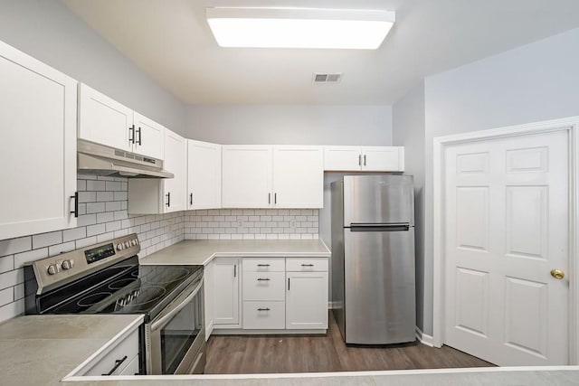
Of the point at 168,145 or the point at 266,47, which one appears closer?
the point at 266,47

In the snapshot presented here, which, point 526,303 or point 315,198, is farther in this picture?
point 315,198

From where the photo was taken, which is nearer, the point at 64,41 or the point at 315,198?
the point at 64,41

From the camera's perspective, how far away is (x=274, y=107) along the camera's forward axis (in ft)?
10.9

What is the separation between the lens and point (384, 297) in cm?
252

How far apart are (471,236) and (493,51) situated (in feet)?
5.39

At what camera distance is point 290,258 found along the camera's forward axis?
2.66 metres

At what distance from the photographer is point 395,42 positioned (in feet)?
6.43

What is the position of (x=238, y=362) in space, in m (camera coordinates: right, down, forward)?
(-0.46, 1.54, 2.26)

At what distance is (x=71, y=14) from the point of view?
1614 mm

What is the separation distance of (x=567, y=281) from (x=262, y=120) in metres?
3.28

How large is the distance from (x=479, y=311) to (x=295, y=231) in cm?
204

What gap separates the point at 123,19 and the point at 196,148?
4.15ft

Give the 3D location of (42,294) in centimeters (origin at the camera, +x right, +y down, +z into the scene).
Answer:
(-130, 53, 131)

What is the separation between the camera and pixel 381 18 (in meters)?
1.61

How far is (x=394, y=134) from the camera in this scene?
3.29m

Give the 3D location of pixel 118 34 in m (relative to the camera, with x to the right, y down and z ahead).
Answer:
(-1.27, -1.18, 1.85)

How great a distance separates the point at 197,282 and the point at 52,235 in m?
1.01

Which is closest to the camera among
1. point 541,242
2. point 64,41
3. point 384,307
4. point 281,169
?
point 64,41

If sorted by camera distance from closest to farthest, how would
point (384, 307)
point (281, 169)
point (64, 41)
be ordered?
point (64, 41)
point (384, 307)
point (281, 169)

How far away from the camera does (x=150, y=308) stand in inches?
53.7

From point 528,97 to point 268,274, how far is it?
281cm

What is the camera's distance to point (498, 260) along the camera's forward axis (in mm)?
2219
